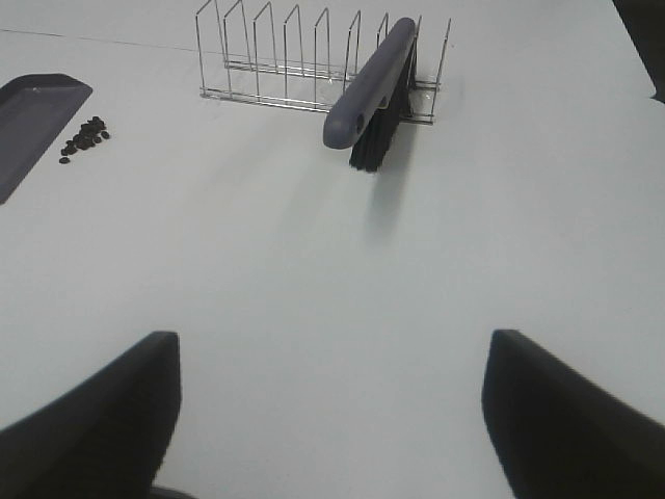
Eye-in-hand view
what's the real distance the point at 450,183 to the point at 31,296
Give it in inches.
16.3 inches
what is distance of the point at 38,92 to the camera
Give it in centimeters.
66.6 centimeters
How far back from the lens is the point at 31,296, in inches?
17.4 inches
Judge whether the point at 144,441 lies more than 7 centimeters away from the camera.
yes
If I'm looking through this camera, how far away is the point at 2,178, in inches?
21.5 inches
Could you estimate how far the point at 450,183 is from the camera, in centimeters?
56.6 centimeters
